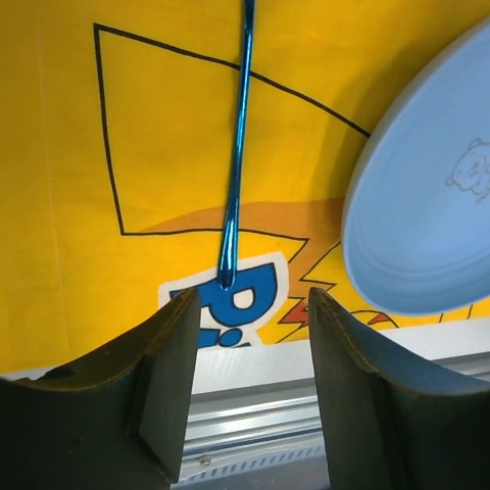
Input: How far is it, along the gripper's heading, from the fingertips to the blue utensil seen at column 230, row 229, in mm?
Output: Approx. 60 millimeters
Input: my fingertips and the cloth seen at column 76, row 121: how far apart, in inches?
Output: Approx. 3.8 inches
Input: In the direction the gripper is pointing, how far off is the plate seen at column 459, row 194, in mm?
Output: Approx. 99 millimeters
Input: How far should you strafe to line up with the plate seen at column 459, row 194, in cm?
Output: 12.6 centimeters to the right
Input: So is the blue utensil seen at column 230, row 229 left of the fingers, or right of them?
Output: Left
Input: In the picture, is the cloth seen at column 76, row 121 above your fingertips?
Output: Yes
